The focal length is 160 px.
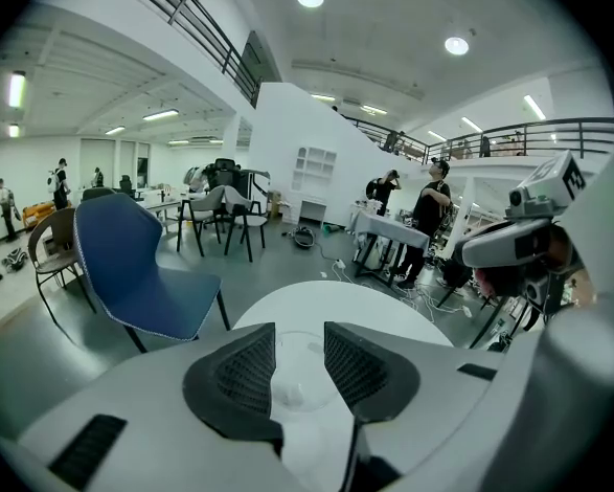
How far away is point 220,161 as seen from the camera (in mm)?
2097

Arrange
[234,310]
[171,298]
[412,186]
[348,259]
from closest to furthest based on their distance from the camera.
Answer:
1. [171,298]
2. [234,310]
3. [348,259]
4. [412,186]

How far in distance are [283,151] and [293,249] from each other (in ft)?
9.90

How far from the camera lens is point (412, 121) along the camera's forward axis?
5.86 m

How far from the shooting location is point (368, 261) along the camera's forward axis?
285.9 cm

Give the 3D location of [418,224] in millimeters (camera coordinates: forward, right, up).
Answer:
(1874, 1497, 286)

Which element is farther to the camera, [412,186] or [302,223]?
[412,186]

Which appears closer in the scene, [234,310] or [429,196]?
[234,310]

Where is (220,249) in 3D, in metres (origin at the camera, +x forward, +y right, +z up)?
(2.024, -1.207, -0.051)

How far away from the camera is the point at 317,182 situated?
13.803ft

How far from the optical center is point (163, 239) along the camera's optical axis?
1959 millimetres

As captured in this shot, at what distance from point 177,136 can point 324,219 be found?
6848 millimetres

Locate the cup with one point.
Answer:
[301, 374]

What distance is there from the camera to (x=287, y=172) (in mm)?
4117

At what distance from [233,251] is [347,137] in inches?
163.44

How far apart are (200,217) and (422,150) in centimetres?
812.4

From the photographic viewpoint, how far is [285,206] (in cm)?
405.5

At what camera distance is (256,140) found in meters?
3.87
